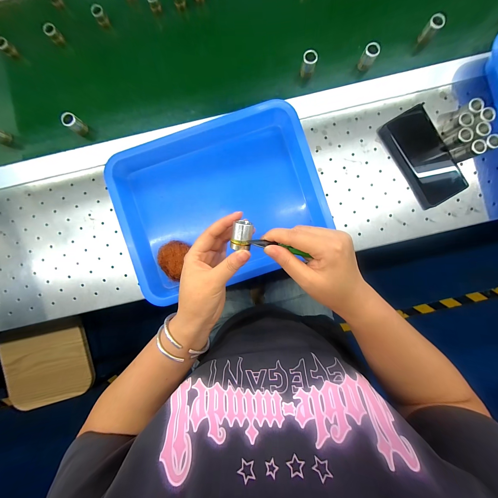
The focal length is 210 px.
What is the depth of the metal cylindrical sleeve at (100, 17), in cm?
37.4
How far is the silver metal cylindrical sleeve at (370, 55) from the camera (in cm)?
36.1
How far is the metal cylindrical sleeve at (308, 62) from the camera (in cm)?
36.3
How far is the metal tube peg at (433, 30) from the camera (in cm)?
35.9
